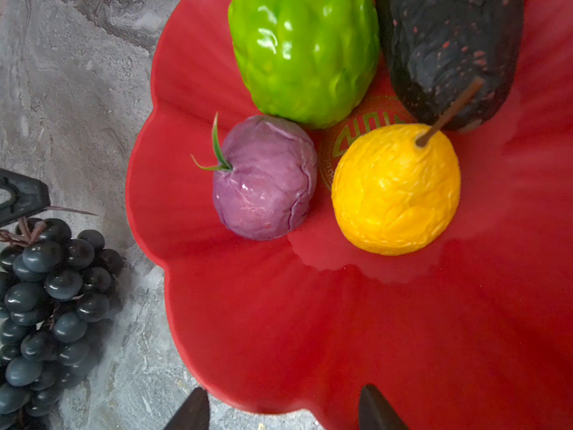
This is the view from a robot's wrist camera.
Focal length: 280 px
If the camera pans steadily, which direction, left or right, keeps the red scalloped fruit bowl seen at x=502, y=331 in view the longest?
right
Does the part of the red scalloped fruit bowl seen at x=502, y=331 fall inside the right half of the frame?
yes
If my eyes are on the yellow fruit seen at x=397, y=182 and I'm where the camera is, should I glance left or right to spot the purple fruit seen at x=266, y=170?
left
